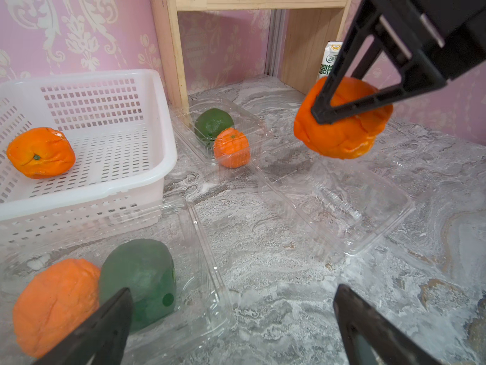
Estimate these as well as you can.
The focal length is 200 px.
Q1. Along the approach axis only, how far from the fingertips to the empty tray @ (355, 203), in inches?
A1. 7.8 in

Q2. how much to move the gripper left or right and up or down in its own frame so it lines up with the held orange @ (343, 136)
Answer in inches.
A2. 3.6 in right, 1.6 in up

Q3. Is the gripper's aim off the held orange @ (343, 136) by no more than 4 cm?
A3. no

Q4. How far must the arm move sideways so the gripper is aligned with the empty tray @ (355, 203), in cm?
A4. 18.4 cm right

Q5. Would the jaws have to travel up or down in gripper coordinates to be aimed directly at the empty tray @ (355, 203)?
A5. down

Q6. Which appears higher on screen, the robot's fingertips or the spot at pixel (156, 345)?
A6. the robot's fingertips

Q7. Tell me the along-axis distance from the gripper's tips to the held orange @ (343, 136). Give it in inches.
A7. 4.1 in

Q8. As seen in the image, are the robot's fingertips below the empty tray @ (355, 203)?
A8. yes

